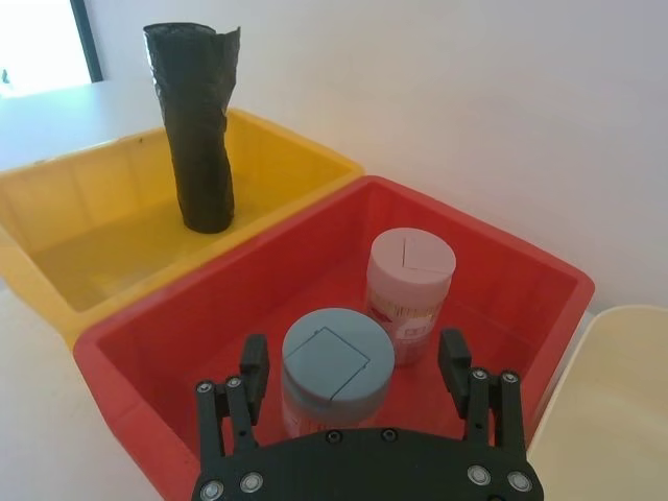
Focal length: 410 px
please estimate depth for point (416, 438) Approximately 11 centimeters.
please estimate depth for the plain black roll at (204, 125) Approximately 30 centimeters.
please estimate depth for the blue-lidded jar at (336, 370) Approximately 17 centimeters.
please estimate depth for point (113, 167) Approximately 34 centimeters.
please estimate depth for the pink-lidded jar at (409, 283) Approximately 22 centimeters.
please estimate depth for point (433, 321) Approximately 25 centimeters.
